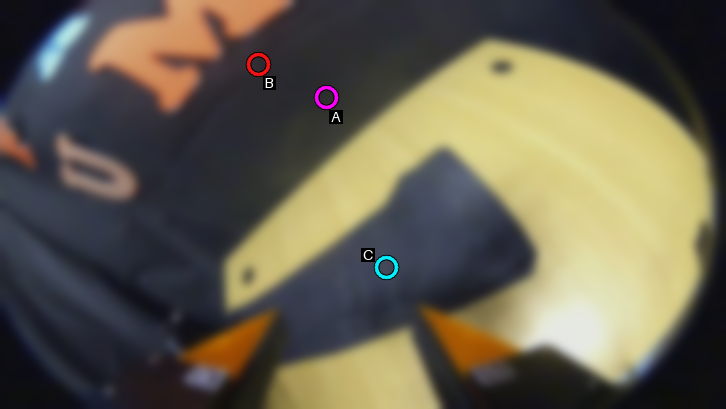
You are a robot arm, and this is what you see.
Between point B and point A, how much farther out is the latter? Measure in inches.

4.5 inches.

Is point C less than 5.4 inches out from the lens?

No.

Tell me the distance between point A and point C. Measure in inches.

15.3 inches.

